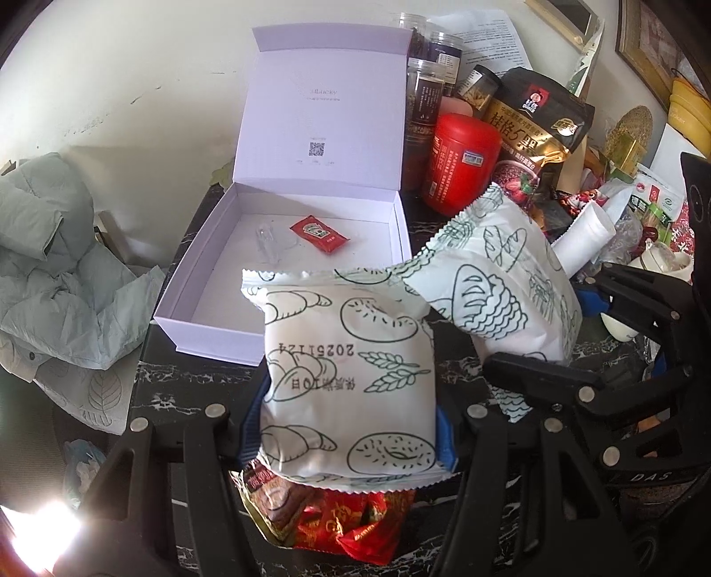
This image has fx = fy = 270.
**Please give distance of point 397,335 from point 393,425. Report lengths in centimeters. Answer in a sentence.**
The vector from point 397,335 to point 393,425 has a length of 3.0 cm.

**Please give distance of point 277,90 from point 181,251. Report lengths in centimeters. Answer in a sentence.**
The vector from point 277,90 to point 181,251 has a length of 26.2 cm.

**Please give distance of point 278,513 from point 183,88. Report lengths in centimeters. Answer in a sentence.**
The vector from point 278,513 to point 183,88 has a length of 65.7 cm.

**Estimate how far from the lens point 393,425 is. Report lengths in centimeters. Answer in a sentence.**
Point 393,425 has a depth from the camera of 7.6 cm.

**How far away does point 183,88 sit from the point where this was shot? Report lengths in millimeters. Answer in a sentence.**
The distance between the lens and point 183,88 is 367 mm.

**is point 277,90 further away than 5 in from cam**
yes

